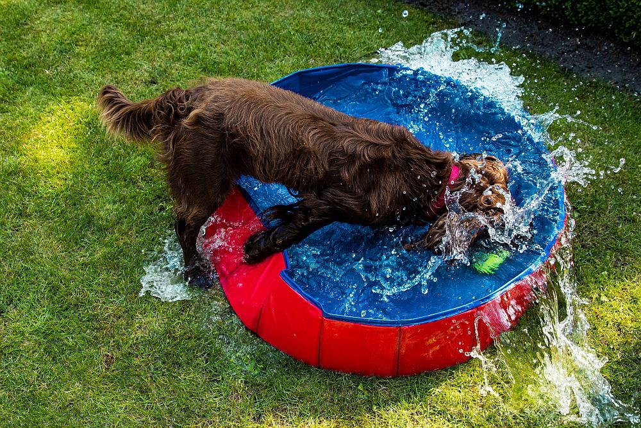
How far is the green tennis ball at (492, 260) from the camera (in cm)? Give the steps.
Edges: (471, 259), (508, 255)
True size ~ 30.6 cm
Apparent size = sqrt((508 - 471)**2 + (259 - 255)**2) = 37 px
Focal length ~ 480 px
Distance = focal length * true size / apparent size = 480 * 30.6 / 37 = 397.0 cm
